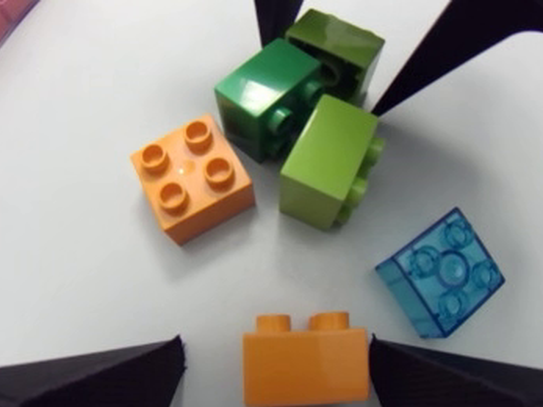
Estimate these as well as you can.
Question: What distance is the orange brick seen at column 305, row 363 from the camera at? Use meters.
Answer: 0.085 meters

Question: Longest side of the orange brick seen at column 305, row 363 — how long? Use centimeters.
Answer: 3.2 centimeters

